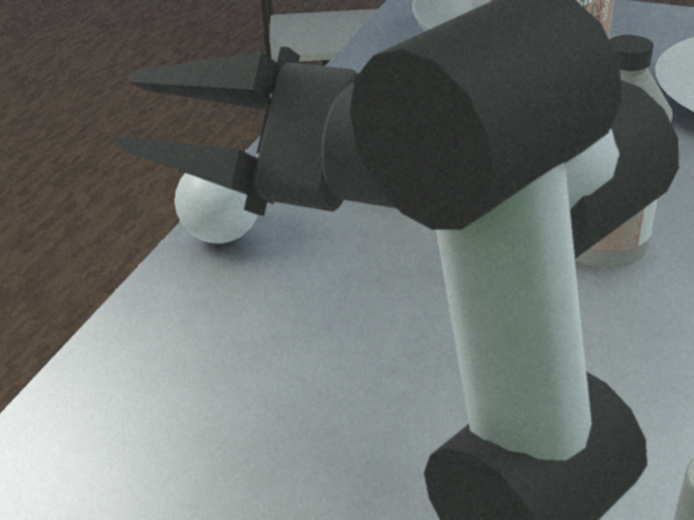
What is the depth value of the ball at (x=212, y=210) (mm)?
736
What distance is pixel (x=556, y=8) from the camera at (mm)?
346
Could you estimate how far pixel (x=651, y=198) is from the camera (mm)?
458
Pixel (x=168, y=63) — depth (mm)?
2765
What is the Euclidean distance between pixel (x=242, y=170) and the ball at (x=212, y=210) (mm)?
226
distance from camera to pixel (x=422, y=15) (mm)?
1050
